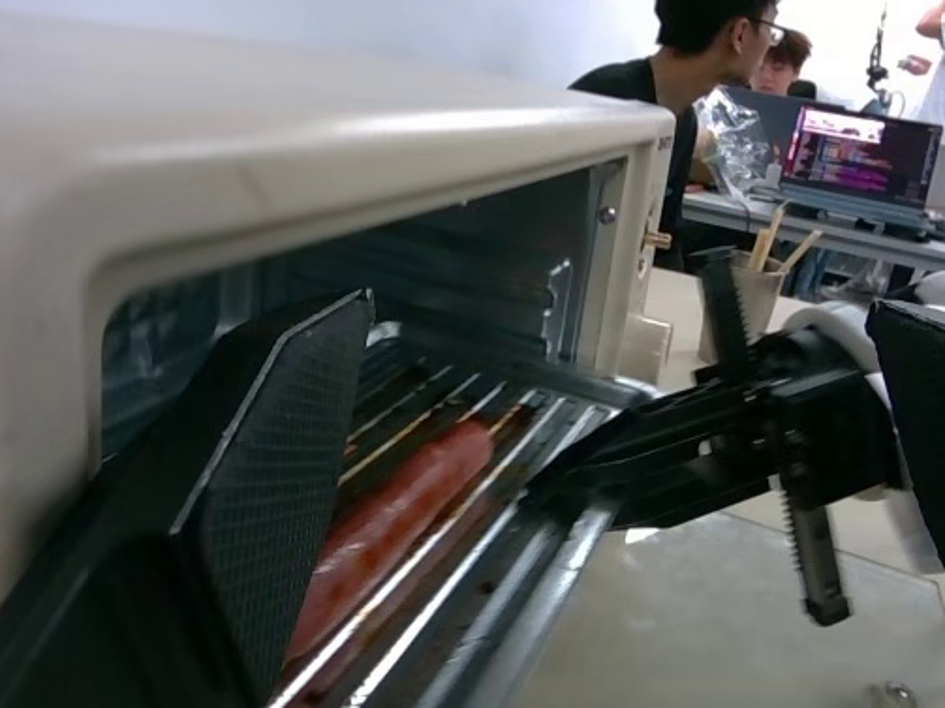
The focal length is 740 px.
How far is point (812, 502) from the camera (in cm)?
22.5
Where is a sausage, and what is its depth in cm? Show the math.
Location: (378, 528)
Edge pixels: (351, 509), (402, 557)
Apparent size = sqrt((402 - 351)^2 + (557 - 509)^2) = 70 px
Physical size ≈ 2.2 cm
Depth = focal length * physical size / apparent size = 740 * 2.2 / 70 = 23.3 cm
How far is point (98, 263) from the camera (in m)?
0.080
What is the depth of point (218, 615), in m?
0.061
